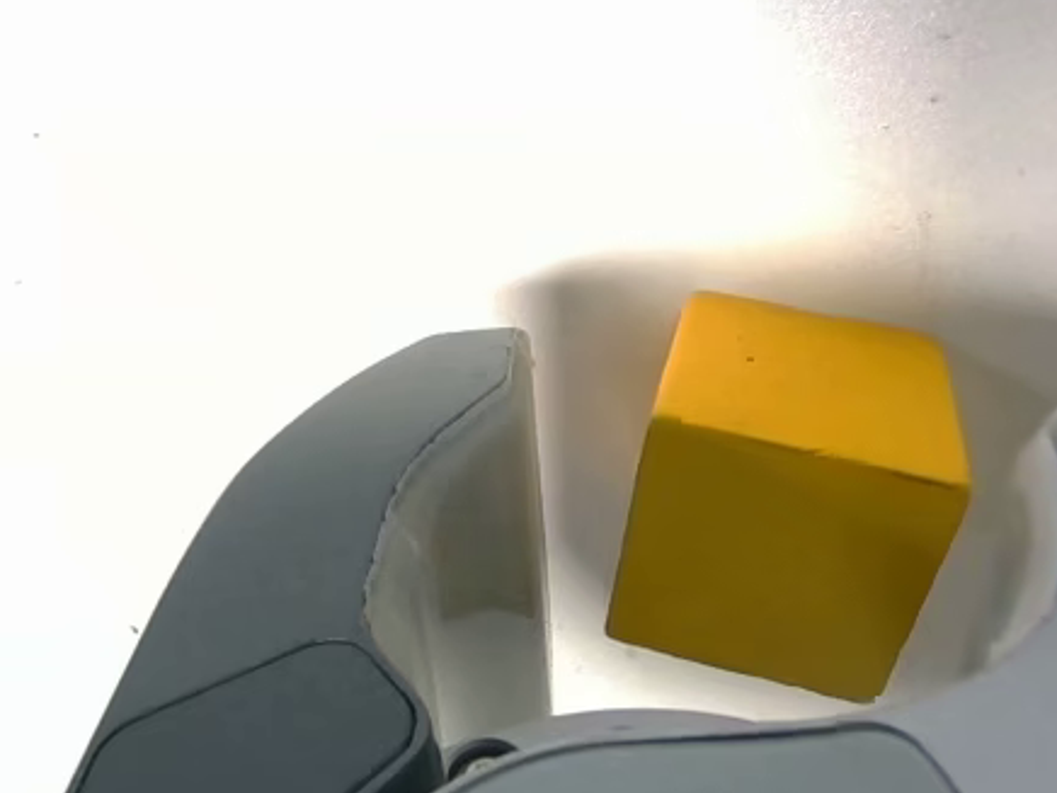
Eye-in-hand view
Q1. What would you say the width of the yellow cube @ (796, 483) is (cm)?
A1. 4.0cm

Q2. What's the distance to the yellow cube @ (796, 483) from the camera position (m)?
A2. 0.120m

